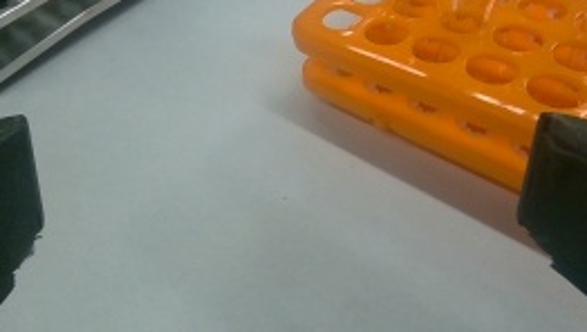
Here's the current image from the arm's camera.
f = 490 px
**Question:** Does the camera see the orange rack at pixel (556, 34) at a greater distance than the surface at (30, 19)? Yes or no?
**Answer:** no

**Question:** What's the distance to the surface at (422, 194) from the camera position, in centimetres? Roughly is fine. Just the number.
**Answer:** 21

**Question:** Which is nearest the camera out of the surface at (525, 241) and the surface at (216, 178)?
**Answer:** surface at (525, 241)

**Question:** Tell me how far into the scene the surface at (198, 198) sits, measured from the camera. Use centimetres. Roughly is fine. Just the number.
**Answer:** 22

